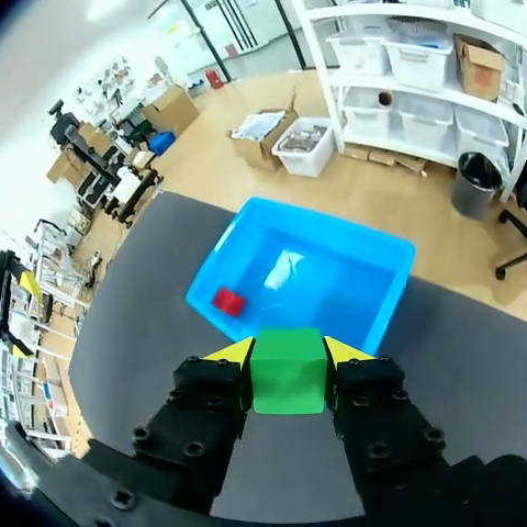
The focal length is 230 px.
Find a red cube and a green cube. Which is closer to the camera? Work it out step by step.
Red cube: at (226, 300), depth ≈ 29.2 cm
Green cube: at (288, 379), depth ≈ 9.3 cm
Comparison: 9.3 < 29.2
Closer: green cube
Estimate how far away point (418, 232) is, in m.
1.070
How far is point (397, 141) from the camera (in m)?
1.127
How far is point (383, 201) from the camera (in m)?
1.216
